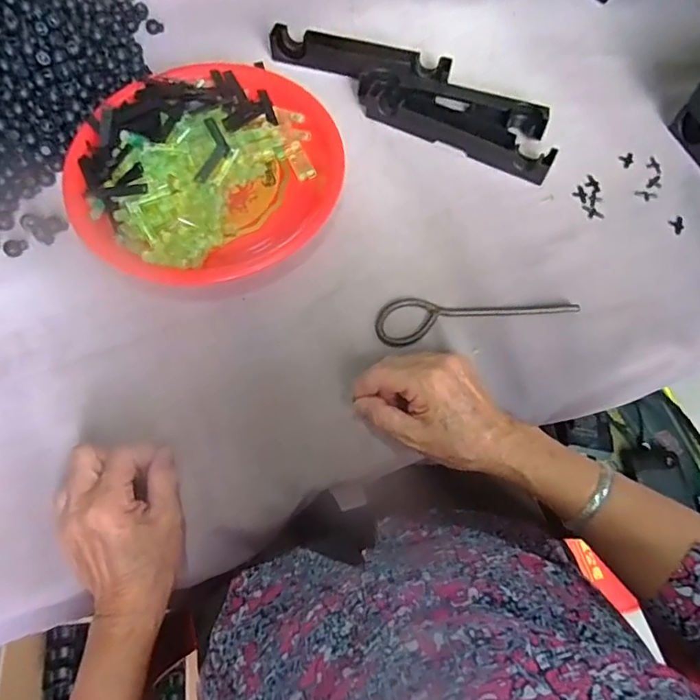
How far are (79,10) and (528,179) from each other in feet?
1.700

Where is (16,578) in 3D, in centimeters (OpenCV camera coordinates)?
(-24.8, 17.0, 40.1)

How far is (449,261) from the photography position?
19.87 inches

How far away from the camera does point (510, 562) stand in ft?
1.429

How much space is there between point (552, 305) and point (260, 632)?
0.374 metres

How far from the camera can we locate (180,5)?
2.102ft

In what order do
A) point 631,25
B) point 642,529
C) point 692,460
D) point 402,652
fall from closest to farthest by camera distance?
point 402,652, point 642,529, point 631,25, point 692,460

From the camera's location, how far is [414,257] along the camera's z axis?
0.505m

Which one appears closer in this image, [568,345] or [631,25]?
[568,345]

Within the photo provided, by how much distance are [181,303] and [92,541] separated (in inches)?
8.29

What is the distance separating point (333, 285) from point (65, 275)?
0.249 m

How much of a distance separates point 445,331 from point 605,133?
0.299 m

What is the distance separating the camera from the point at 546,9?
654mm

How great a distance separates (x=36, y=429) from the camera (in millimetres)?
436

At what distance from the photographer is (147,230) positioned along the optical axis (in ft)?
1.585

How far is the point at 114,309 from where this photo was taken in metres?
0.486

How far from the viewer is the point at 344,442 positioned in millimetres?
432

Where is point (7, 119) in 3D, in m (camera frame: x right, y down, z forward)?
(-0.332, -0.223, 0.522)

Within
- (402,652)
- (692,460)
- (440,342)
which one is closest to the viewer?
(402,652)

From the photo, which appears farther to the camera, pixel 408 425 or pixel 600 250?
pixel 600 250

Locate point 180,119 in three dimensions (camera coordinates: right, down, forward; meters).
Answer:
(-0.164, -0.223, 0.523)

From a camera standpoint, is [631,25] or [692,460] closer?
[631,25]

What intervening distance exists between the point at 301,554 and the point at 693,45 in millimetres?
718
